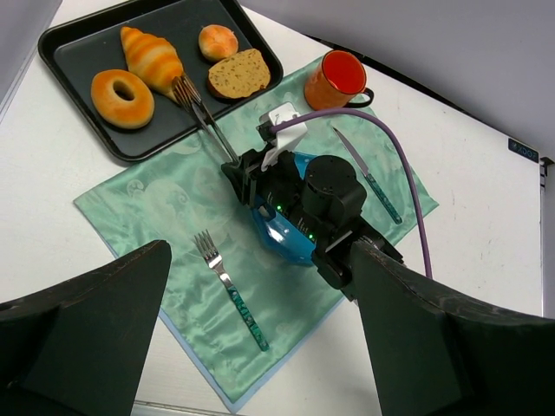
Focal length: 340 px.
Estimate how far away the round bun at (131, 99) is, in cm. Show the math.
Real size ~ 8.6 cm
Edges: (92, 99), (153, 99)
Size in the image = 153 - 92 = 61 px
Distance = focal length * real size / size in the image = 340 * 8.6 / 61 = 47.9 cm
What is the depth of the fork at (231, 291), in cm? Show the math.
Real size ~ 20.8 cm
Edges: (199, 233), (263, 350)
Size in the image = sqrt((263 - 199)**2 + (350 - 233)**2) = 133 px
Distance = focal length * real size / size in the image = 340 * 20.8 / 133 = 53.2 cm
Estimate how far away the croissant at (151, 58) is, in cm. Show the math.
Real size ~ 7.3 cm
Edges: (141, 78), (163, 38)
Size in the image = sqrt((163 - 141)**2 + (78 - 38)**2) = 46 px
Distance = focal length * real size / size in the image = 340 * 7.3 / 46 = 54.0 cm
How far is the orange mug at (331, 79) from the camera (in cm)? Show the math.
Real size ~ 10.5 cm
Edges: (307, 80), (366, 78)
Size in the image = sqrt((366 - 307)**2 + (80 - 78)**2) = 59 px
Distance = focal length * real size / size in the image = 340 * 10.5 / 59 = 60.5 cm
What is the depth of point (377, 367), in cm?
11.5
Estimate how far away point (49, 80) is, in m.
0.509
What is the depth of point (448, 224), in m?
0.717
